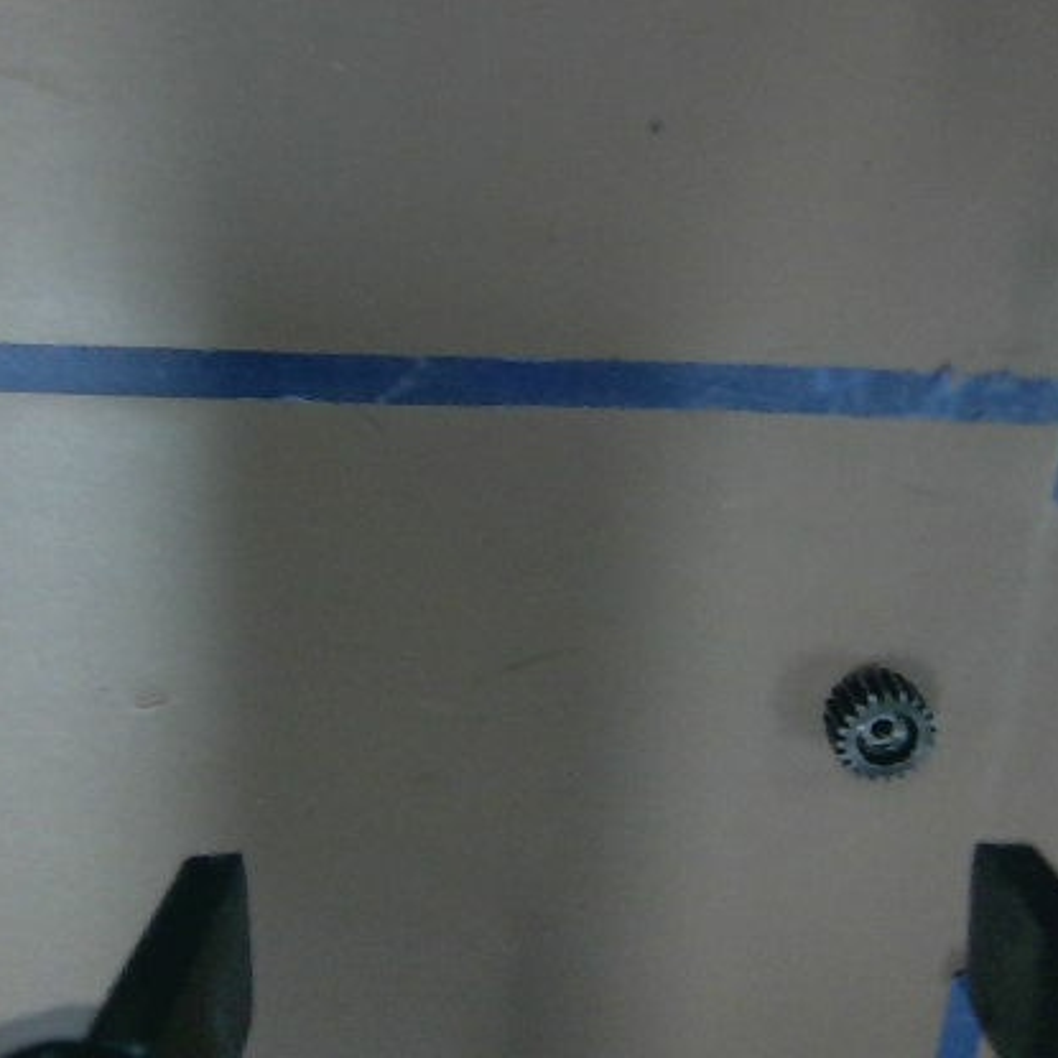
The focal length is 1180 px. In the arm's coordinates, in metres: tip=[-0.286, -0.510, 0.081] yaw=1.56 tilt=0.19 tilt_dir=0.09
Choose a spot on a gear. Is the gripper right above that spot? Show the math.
Gear: pixel (878, 715)
Spot straight below the gripper: (561, 608)
Gap right in the image ≈ 0.067 m
Gap up in the image ≈ -0.025 m
Image right, in the arm's axes = (cos(yaw), sin(yaw)) = (cos(1.56), sin(1.56)) = (0.011, 1.000)
Image up, in the arm's axes = (-sin(yaw), cos(yaw)) = (-1.000, 0.011)
Move = gap right * image right + gap up * image up = 0.067 * (0.011, 1.000) + (-0.025) * (-1.000, 0.011) = (0.026, 0.067) m
New position = tip + move = (-0.286, -0.510) + (0.026, 0.067) = (-0.260, -0.443) m
Length of the move = sqrt(0.026^2 + 0.067^2) = 0.072 m
Lined up (within 0.02 m)? 0.072 >= 0.02, so no
